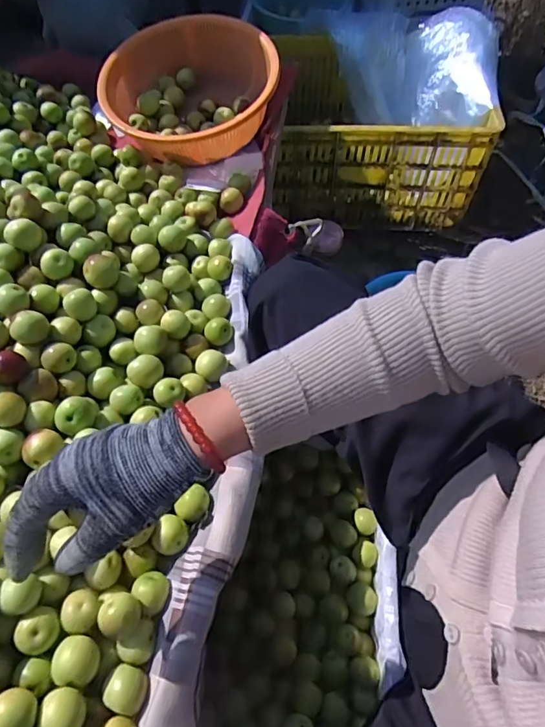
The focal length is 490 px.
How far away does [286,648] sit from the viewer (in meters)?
0.58

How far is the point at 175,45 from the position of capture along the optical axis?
2.601 ft

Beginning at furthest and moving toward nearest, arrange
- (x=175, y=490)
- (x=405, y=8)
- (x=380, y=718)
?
(x=405, y=8), (x=380, y=718), (x=175, y=490)

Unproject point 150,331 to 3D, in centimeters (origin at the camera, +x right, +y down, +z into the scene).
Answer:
(-13.4, -3.6, 53.0)

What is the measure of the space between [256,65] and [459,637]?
82.3 cm

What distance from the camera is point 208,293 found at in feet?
1.99

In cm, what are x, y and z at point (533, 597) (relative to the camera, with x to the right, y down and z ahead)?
(11.5, 10.3, 22.5)

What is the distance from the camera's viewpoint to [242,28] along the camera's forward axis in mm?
746

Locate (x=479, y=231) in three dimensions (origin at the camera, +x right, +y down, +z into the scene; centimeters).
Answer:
(50.4, -32.4, 118.1)

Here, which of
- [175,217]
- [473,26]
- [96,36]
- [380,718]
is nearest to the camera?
[380,718]

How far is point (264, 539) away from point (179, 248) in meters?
0.39

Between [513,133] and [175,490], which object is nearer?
[175,490]

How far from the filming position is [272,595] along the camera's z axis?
610mm

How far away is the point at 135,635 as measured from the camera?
417mm

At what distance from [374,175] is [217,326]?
2.222 ft

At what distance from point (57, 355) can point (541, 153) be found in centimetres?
136.7

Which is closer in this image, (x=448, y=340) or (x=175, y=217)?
(x=448, y=340)

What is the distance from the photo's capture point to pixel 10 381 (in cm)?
47.0

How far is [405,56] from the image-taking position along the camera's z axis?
1.11m

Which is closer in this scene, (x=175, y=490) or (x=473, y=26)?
(x=175, y=490)

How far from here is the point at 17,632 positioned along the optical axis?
0.40 m

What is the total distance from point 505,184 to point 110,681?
4.060ft

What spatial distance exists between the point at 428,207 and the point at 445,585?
95.9 cm
